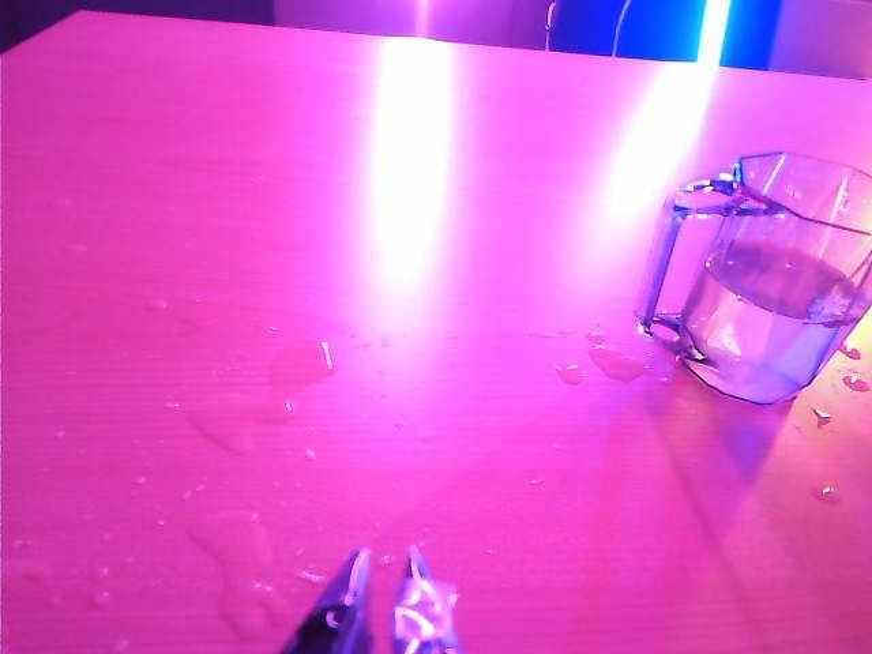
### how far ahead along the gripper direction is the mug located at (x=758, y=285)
about 18 cm

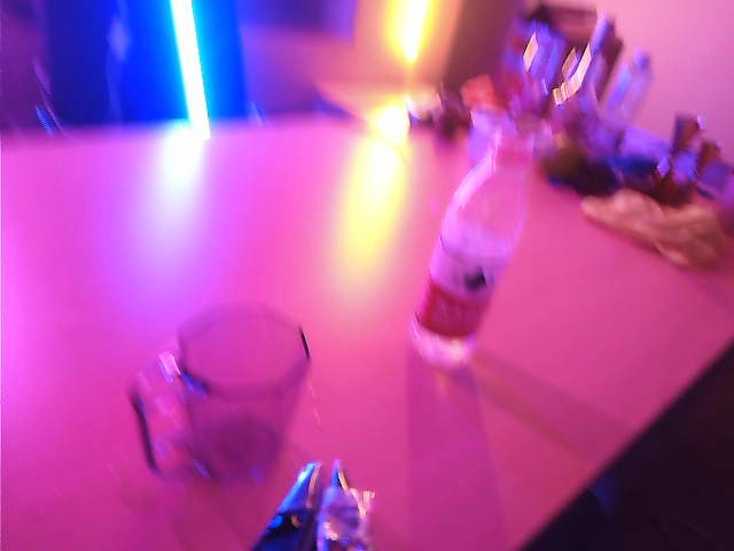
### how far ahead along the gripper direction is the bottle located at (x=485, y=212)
about 34 cm

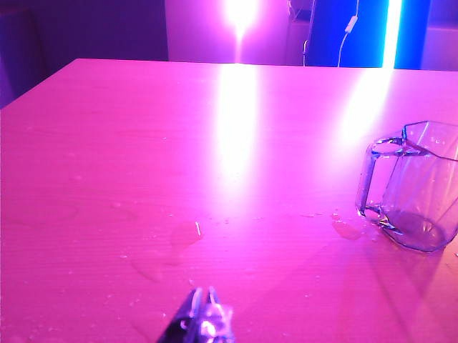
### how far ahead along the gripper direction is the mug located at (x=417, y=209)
about 17 cm

